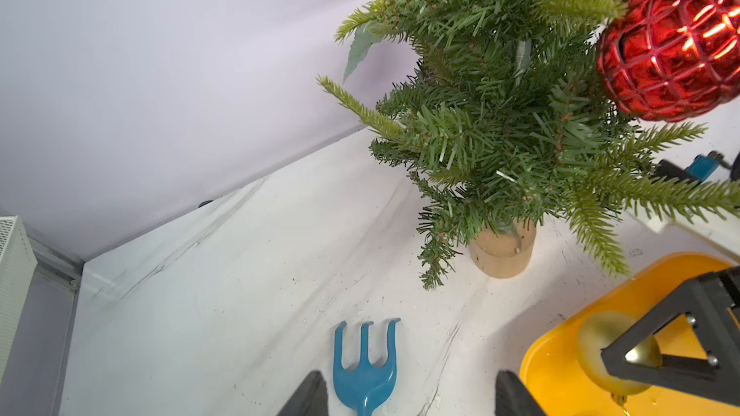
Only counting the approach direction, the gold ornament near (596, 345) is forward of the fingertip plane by 11.9 centimetres.
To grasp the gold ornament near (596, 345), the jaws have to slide right.
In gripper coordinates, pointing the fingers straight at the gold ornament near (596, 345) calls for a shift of 14.0 centimetres right and 12.1 centimetres down.
